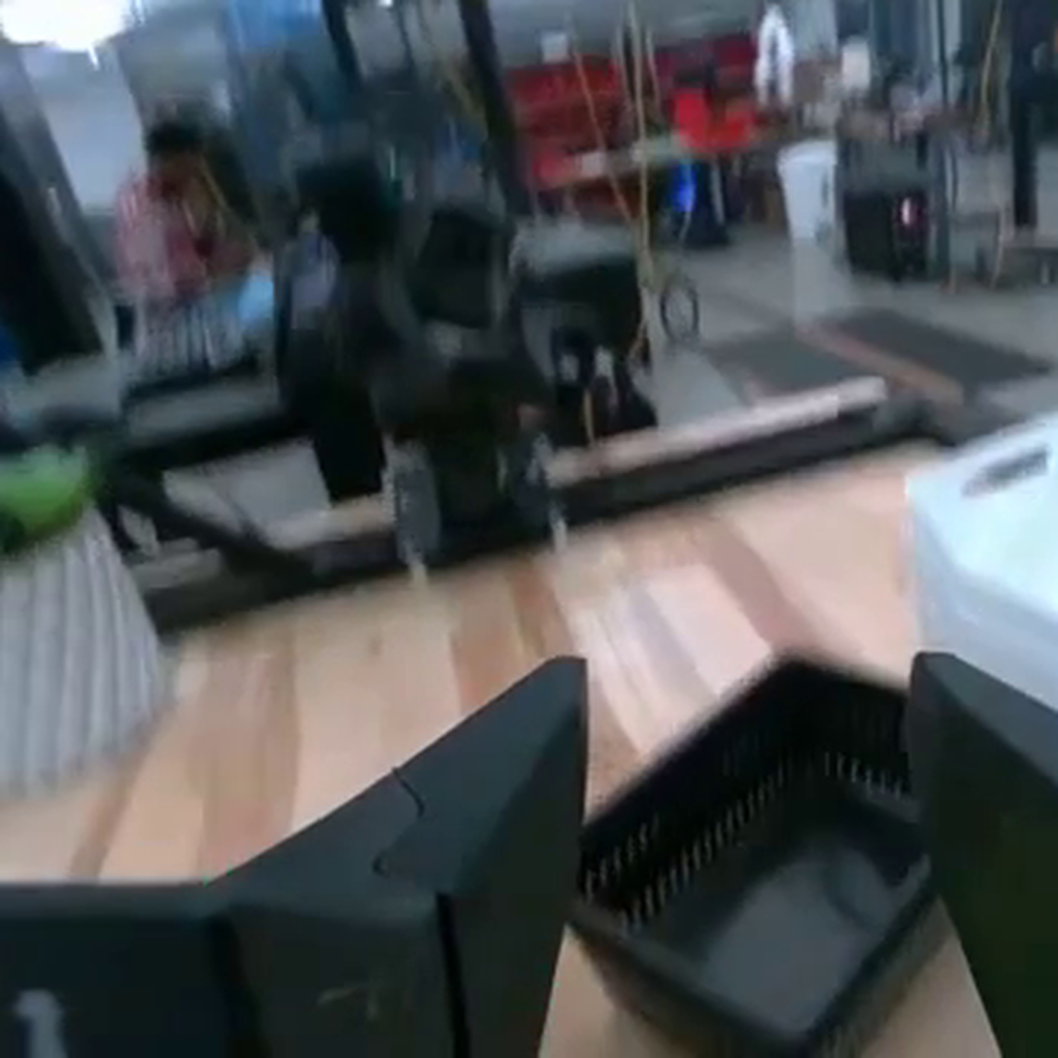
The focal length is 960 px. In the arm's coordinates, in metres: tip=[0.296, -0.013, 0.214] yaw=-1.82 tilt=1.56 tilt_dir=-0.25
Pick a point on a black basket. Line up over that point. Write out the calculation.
Black basket: pixel (756, 924)
Spot straight below the gripper: below the picture
Offset right in the picture ≈ -0.013 m
Offset up in the picture ≈ 0.192 m
Picture right, in the arm's axes = (cos(yaw), sin(yaw)) = (cos(-1.82), sin(-1.82)) = (-0.247, -0.969)
Picture up, in the arm's axes = (-sin(yaw), cos(yaw)) = (0.969, -0.247)
Move = offset right × picture right + offset up × picture up = -0.013 × (-0.247, -0.969) + 0.192 × (0.969, -0.247) = (0.189, -0.035) m
Goal = tip + move = (0.296, -0.013) + (0.189, -0.035) = (0.485, -0.048) m
Length of the move = √(0.189² + (-0.035)²) = 0.192 m
Lined up already (within 0.02 m)? 0.192 ≥ 0.02, so no
